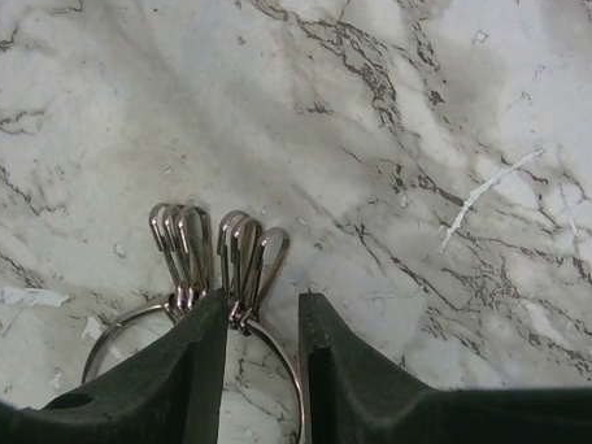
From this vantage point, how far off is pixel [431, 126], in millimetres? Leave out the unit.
161
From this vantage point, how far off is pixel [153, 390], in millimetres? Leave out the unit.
77
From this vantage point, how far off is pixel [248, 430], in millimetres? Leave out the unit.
182
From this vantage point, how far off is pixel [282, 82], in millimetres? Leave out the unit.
163
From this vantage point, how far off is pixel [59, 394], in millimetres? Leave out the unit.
186
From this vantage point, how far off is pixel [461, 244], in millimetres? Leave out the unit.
166
